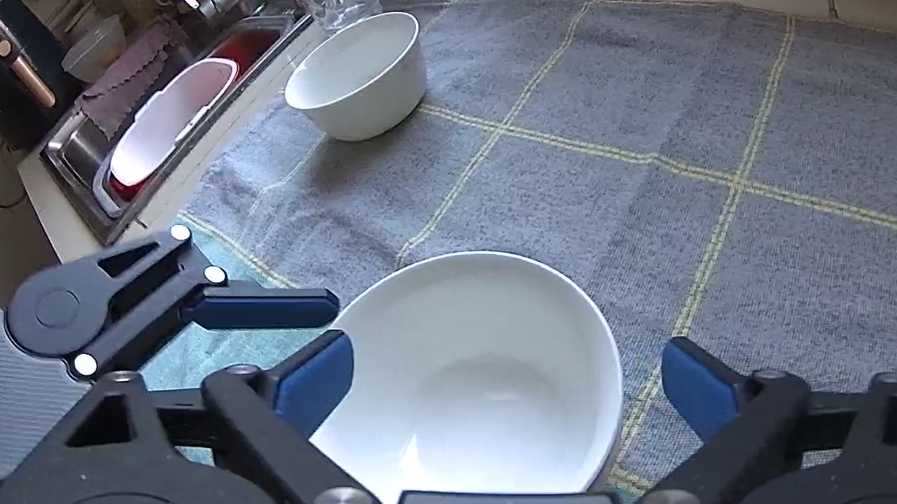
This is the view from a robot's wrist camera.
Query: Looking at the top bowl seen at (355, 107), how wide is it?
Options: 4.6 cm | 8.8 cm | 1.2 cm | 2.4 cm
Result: 8.8 cm
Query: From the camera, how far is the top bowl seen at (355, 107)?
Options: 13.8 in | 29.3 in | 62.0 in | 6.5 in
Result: 13.8 in
